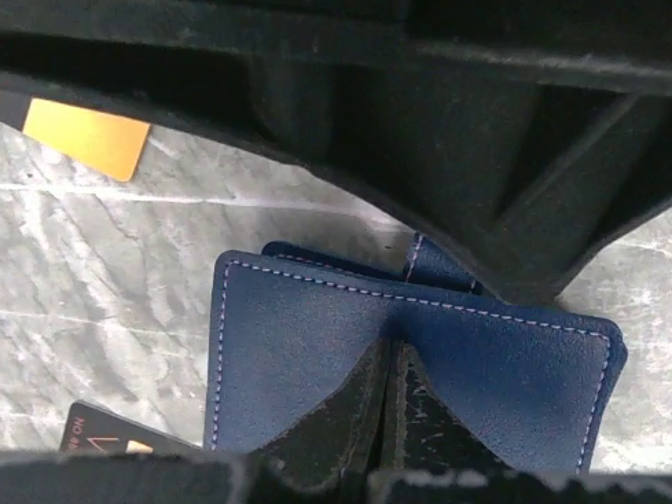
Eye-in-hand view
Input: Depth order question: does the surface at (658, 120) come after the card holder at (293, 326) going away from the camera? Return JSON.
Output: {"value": false}
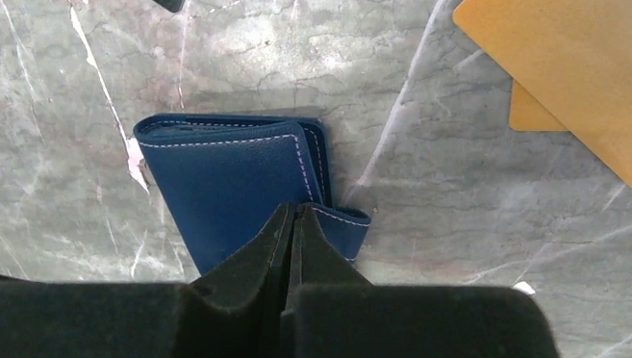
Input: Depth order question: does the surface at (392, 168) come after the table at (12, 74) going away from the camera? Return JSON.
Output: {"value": false}
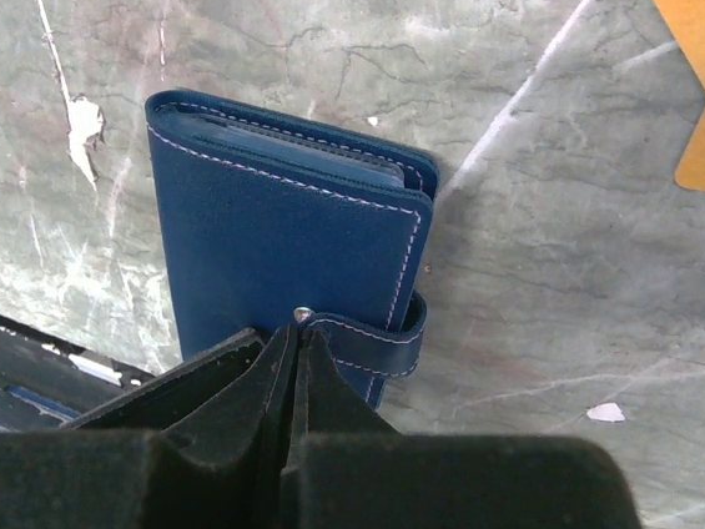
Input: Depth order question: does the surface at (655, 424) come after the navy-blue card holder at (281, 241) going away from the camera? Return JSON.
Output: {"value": true}
